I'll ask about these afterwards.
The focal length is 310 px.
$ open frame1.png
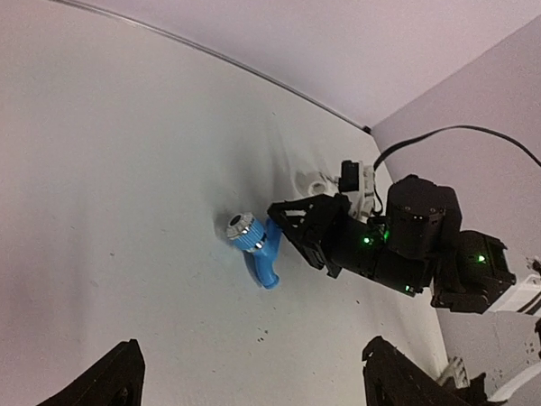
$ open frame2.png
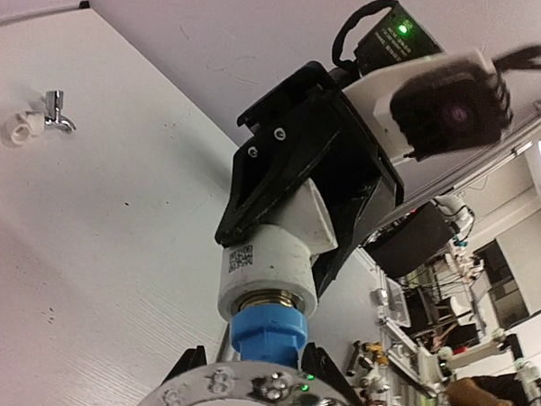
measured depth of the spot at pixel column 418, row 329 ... 181.5 cm
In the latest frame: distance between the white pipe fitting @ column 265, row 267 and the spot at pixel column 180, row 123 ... 62.0 cm
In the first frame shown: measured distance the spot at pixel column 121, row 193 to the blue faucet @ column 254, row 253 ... 16.2 cm
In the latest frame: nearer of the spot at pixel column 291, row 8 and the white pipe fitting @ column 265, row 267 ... the white pipe fitting @ column 265, row 267
